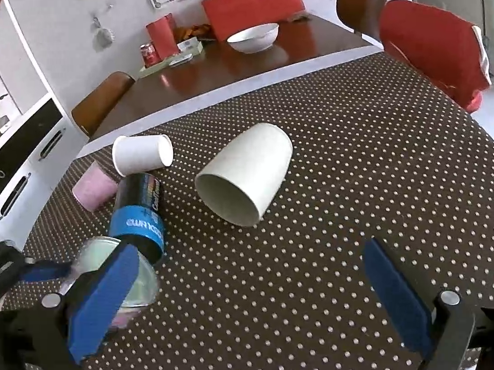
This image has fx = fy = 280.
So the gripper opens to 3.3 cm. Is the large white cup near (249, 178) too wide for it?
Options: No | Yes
Yes

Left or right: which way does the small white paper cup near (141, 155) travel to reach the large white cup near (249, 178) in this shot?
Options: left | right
right

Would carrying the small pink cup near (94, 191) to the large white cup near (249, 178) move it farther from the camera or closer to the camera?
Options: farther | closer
closer

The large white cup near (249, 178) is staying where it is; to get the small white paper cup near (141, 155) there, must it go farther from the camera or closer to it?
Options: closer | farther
closer

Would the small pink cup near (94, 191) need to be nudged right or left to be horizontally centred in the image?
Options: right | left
right

